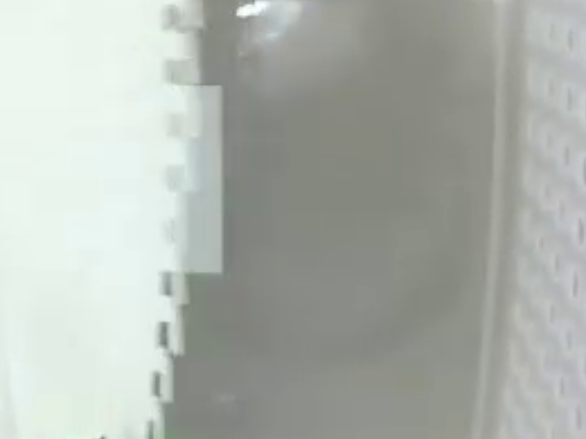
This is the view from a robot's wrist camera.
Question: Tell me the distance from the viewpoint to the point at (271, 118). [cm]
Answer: 20.6 cm

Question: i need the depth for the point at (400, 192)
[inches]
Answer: 8.4 in

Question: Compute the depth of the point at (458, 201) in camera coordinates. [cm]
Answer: 21.3 cm

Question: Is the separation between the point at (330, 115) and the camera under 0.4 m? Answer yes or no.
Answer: yes

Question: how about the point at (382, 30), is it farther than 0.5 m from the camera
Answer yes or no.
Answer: no

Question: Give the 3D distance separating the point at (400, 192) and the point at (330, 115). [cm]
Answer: 2.7 cm

